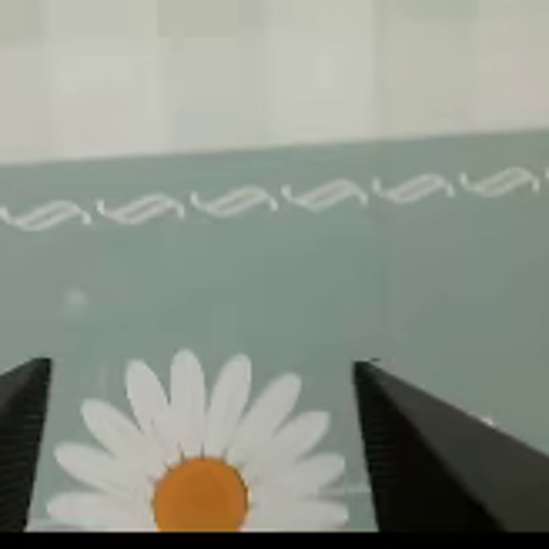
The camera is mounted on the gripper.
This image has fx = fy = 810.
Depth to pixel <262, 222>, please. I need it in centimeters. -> Maybe 30.0 centimeters.
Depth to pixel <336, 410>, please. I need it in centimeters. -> Maybe 31.9 centimeters.
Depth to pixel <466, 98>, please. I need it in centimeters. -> Maybe 30.7 centimeters.
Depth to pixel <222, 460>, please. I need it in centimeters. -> Maybe 31.4 centimeters.
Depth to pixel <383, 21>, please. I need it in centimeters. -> Maybe 29.4 centimeters.
